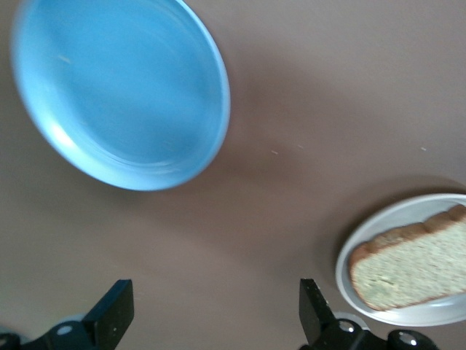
<question>sideways offset the smooth blue plate @ (121, 80) vs gripper
Measure in centimeters.</question>
<answer>Estimate: 10.0 cm to the left.</answer>
<question>Is moving up or moving down in the wrist cam view what aims the gripper at the round beige ridged plate @ (447, 310)?</question>
<answer>The answer is down.</answer>
<question>Which direction, up or down in its own view, must the hand go to point right at the smooth blue plate @ (121, 80)?</question>
<answer>Camera frame says up.</answer>
<question>Left or right: where is the round beige ridged plate @ (447, 310) relative to the jaws?</question>
<answer>That's right.</answer>
<question>Which way should I jog the tool to line it up with the brown wholegrain bread slice @ (413, 265), left or right?</question>
<answer>Right, judging by the image.</answer>
<question>How far ahead of the fingertips, in the direction they point, is the round beige ridged plate @ (447, 310)? Measure in centimeters.</question>
<answer>Roughly 17.6 cm ahead of the tips.</answer>
<question>how much further does the gripper need to advance to be level with the smooth blue plate @ (121, 80)
Measure in centimeters.</question>
<answer>About 12.1 cm.</answer>
<question>What is the projected distance from the fingertips to the brown wholegrain bread slice @ (413, 265) along the approach direction? Measure in centimeters.</question>
<answer>14.0 cm in the pointing direction.</answer>
